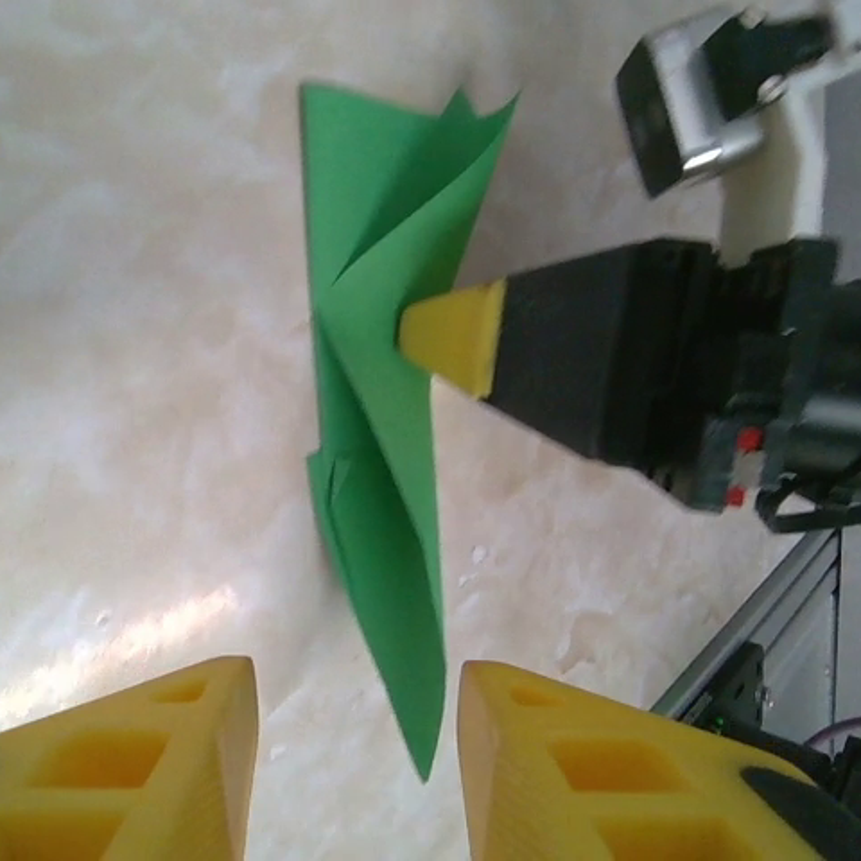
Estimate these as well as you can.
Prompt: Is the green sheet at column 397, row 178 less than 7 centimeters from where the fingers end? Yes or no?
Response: No.

